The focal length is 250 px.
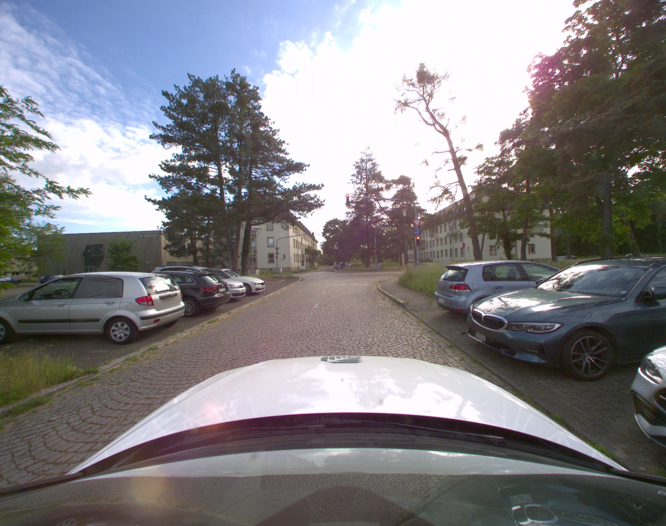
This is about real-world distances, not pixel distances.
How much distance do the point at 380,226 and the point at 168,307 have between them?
39712 millimetres

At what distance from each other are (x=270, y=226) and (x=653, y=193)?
52098 millimetres

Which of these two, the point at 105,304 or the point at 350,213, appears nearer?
the point at 105,304

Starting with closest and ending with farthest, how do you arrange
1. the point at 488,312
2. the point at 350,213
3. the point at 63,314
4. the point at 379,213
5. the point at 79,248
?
the point at 488,312 < the point at 63,314 < the point at 379,213 < the point at 350,213 < the point at 79,248

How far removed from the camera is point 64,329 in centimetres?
528

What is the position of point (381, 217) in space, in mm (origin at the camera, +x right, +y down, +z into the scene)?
(7648, -7548, 43583)

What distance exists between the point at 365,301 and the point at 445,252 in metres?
66.0

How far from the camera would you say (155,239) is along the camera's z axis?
2149 inches

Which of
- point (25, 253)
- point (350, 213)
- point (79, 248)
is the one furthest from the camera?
point (79, 248)

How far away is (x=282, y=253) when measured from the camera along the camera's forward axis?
178 feet

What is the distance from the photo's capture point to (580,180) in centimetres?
678

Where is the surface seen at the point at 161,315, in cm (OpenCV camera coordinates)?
(-399, 120, 564)

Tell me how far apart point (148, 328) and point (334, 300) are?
20.7ft

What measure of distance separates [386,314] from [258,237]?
51.1 metres

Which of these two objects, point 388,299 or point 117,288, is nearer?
point 117,288

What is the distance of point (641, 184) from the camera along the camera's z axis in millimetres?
15199

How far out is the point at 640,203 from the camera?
54.9 ft

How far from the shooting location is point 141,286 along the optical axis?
5.46 meters

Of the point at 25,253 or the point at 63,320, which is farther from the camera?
the point at 25,253

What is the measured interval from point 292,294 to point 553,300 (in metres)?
10.9

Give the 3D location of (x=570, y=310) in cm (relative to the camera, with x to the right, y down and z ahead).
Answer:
(306, 64, 328)

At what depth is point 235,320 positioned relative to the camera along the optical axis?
287 inches

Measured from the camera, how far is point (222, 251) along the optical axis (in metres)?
48.1
